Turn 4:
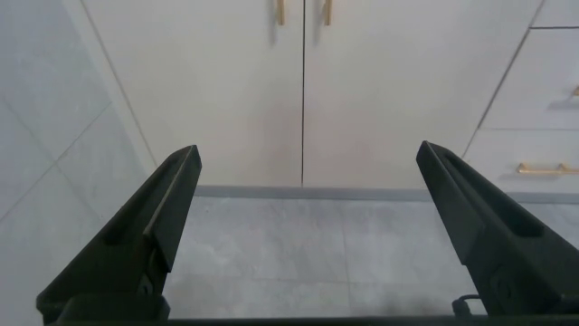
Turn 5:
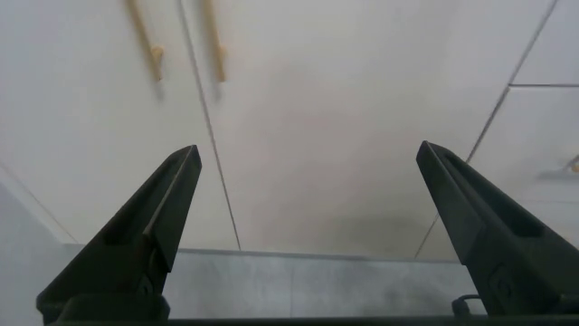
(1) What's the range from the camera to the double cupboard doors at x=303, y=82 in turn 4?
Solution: 0.635 metres
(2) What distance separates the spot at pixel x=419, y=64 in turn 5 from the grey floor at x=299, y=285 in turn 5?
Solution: 0.631 metres
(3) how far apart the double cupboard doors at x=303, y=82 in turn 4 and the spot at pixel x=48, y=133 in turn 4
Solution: 0.485 metres
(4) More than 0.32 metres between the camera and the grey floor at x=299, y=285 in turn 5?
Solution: yes
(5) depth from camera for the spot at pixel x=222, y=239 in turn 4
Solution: 0.901 metres
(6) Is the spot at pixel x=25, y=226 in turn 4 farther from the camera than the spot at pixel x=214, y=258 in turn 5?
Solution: no
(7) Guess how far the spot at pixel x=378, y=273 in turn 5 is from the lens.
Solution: 0.798 metres
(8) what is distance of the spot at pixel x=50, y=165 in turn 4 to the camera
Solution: 0.513 metres
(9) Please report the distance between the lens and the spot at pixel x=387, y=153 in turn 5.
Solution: 0.453 metres
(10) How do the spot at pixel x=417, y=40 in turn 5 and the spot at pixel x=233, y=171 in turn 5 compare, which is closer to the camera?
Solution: the spot at pixel x=417, y=40 in turn 5
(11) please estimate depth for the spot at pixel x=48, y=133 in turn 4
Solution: 0.511 metres
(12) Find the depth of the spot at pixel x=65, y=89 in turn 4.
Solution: 0.547 metres
